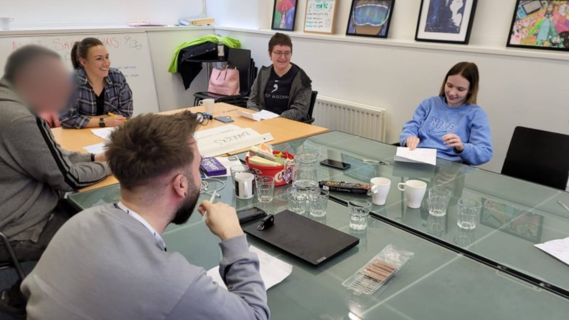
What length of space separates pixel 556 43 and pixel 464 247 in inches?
75.4

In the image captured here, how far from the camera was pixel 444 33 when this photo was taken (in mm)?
3027

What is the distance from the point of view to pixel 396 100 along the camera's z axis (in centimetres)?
343

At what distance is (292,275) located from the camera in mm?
1162

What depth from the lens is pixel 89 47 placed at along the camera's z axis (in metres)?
2.24

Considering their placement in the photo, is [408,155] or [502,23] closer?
[408,155]

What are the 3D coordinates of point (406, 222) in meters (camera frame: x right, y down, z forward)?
(0.42, 0.22, 1.44)

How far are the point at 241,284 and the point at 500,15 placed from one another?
265 cm

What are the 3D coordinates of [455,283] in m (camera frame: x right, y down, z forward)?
(0.46, 0.33, 1.12)

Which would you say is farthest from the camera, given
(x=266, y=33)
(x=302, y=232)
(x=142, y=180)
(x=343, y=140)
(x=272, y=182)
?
(x=266, y=33)

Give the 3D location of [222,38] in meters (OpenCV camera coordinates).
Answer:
(-0.70, -1.38, 4.75)

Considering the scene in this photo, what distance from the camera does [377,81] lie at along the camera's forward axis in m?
3.55

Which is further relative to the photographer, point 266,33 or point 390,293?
point 266,33

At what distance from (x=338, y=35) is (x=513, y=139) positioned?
2044mm

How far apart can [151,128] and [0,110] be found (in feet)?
2.67

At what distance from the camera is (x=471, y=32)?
9.58 ft

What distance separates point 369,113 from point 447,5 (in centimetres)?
103

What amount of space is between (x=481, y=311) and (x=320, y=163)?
3.60 feet

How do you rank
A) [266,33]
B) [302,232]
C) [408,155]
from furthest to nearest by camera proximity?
[266,33], [408,155], [302,232]

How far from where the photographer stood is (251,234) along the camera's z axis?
53.8 inches

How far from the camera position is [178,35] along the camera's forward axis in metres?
4.70

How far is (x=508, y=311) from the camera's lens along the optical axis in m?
1.01

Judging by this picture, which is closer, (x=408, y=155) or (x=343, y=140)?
(x=408, y=155)
